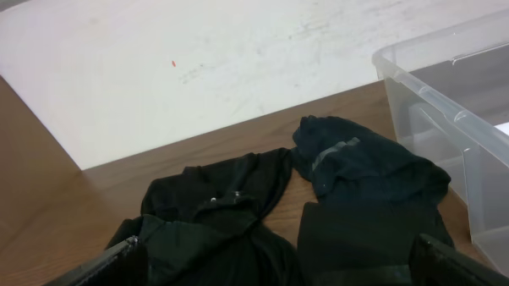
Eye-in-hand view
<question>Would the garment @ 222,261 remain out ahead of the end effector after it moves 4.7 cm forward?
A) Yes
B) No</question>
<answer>A) Yes</answer>
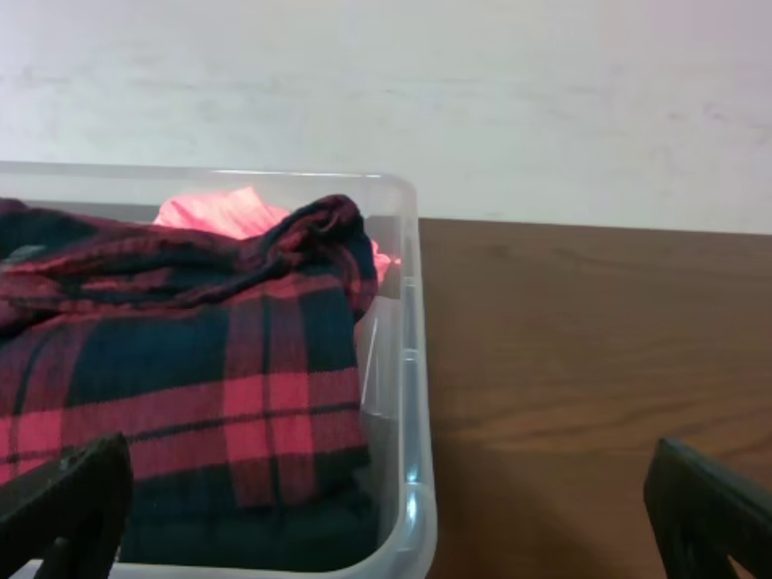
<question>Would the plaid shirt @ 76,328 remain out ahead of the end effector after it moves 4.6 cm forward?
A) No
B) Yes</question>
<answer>B) Yes</answer>
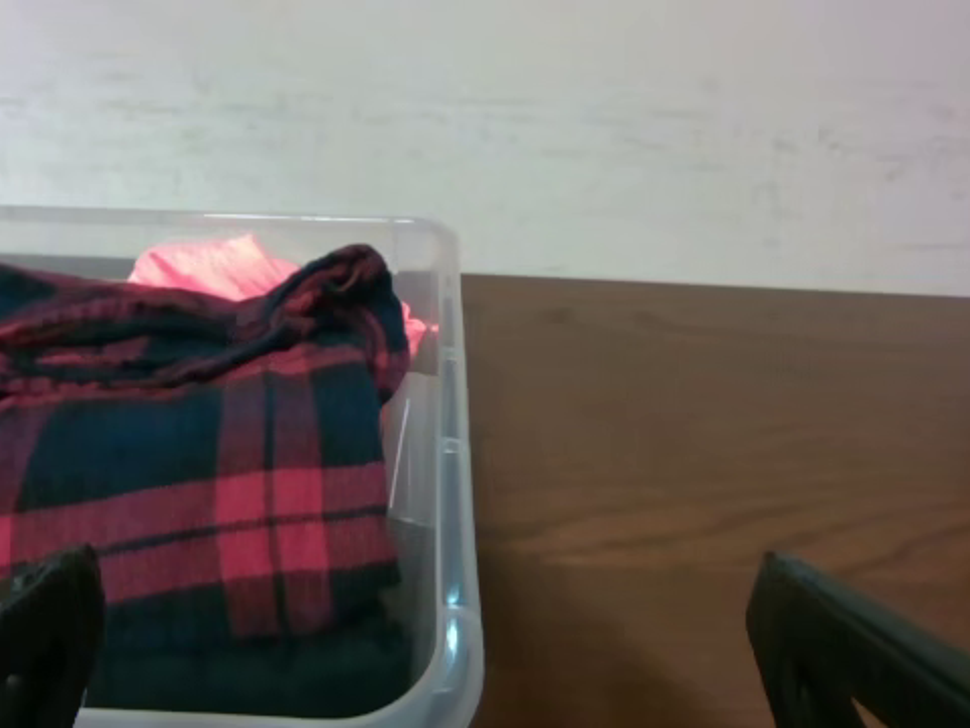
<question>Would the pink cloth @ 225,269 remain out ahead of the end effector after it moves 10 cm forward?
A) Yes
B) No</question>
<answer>A) Yes</answer>
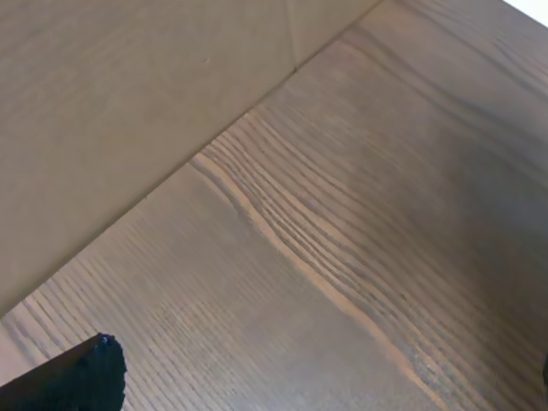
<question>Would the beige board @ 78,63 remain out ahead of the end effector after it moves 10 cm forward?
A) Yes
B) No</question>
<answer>A) Yes</answer>
